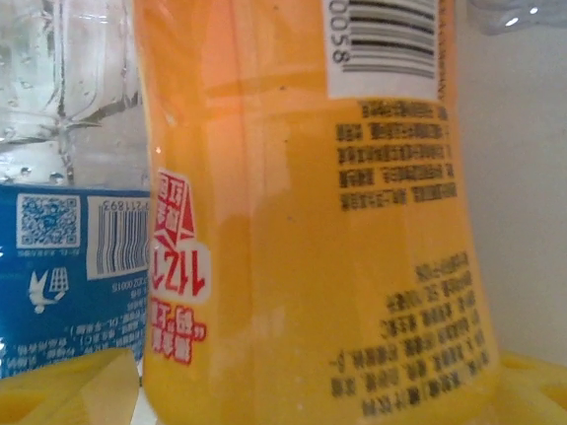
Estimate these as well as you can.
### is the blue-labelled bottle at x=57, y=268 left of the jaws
Yes.

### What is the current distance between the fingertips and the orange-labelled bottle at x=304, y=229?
2.1 inches.

